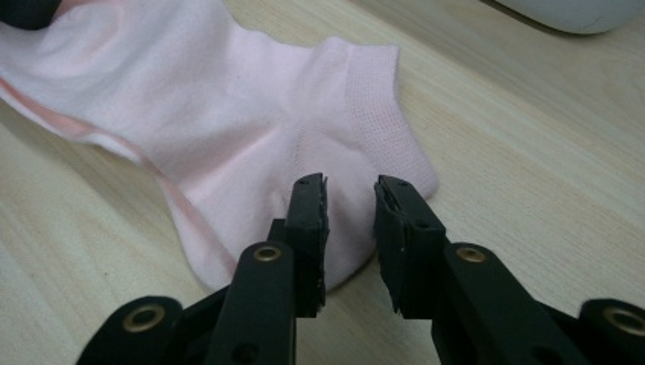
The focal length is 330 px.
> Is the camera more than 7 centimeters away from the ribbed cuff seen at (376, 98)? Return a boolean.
true
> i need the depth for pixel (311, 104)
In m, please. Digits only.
0.117
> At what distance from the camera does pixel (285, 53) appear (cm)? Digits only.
14.4
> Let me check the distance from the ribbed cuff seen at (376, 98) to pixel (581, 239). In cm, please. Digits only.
8.8
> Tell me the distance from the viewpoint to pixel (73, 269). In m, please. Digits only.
0.108
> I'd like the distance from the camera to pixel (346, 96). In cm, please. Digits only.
11.7
